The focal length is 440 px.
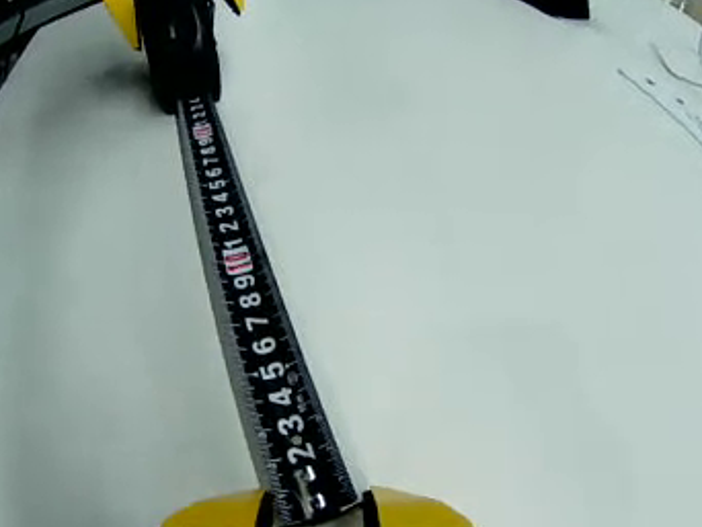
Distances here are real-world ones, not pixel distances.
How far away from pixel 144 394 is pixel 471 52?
32.8cm

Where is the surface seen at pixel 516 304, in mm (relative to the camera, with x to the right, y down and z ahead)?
(69, 16, 172)

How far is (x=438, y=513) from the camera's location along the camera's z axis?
0.272 ft

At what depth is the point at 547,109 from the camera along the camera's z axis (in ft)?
0.877

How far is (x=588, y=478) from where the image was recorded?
0.420 ft

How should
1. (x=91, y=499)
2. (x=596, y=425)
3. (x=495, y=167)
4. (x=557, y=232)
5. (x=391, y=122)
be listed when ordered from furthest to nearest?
(x=391, y=122) > (x=495, y=167) > (x=557, y=232) > (x=596, y=425) > (x=91, y=499)

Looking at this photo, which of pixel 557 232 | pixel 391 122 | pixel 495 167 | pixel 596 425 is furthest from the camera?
pixel 391 122

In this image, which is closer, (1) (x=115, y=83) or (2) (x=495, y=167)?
(2) (x=495, y=167)

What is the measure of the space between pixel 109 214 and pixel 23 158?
0.120 m

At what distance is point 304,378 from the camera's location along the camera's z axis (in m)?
0.138

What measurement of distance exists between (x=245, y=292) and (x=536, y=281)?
0.403 feet

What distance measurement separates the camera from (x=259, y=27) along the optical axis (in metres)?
0.337

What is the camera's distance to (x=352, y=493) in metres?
0.120

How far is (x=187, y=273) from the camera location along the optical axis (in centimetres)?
17.8

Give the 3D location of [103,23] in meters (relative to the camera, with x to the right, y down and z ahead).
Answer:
(-0.278, -0.289, 0.394)

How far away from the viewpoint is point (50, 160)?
9.13 inches

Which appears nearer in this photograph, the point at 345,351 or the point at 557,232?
the point at 345,351

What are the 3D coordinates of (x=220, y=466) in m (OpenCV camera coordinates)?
(-0.043, 0.068, 0.130)

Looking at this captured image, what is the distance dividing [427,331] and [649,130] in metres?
0.264

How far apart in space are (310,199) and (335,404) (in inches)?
3.94

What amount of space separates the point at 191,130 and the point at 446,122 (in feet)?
0.483

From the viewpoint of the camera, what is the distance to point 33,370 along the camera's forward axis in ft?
0.478

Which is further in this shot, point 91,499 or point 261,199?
point 261,199
